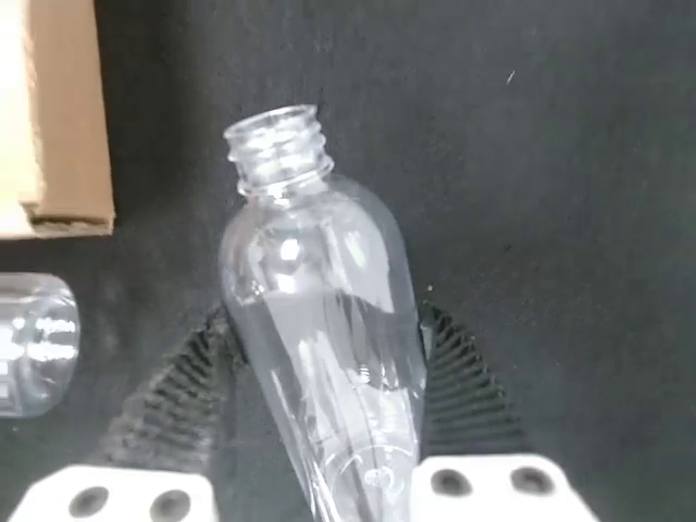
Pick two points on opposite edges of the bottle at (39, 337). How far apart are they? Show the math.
Physical size ≈ 4.4 cm
Edge pixels: (39, 274), (39, 414)
Apparent size = 414 - 274 = 140 px
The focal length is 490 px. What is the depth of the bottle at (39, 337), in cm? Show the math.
Distance = focal length * physical size / apparent size = 490 * 4.4 / 140 = 15.4 cm
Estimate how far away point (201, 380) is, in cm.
10.2
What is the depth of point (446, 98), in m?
0.169
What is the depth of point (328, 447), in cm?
12.3
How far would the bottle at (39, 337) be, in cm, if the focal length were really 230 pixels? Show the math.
Distance = focal length * physical size / apparent size = 230 * 4.4 / 140 = 7.2 cm
